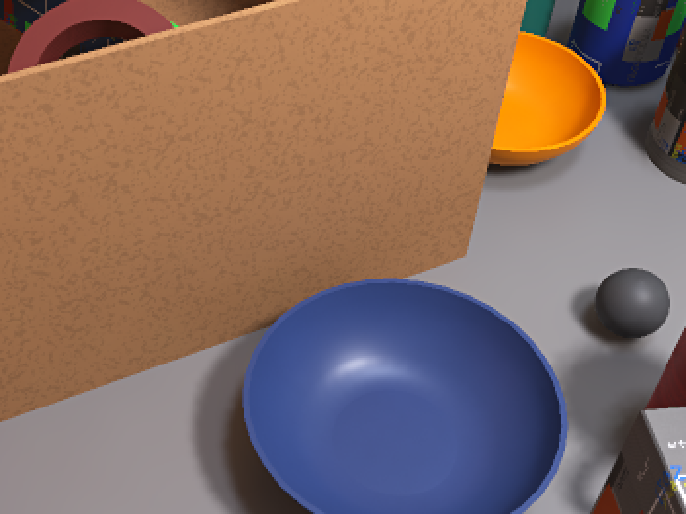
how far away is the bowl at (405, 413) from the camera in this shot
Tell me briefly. Depth: 23.6 in.
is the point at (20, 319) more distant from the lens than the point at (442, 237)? No.
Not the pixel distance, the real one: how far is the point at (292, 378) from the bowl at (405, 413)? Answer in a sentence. That's roughly 2.5 in.
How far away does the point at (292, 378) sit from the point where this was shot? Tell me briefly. Maybe 23.3 in.
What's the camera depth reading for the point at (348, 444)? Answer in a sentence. It's about 23.0 in away.
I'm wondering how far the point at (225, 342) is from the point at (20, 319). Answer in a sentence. I get 5.3 in.
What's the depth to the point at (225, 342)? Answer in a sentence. I'd estimate 24.7 in.
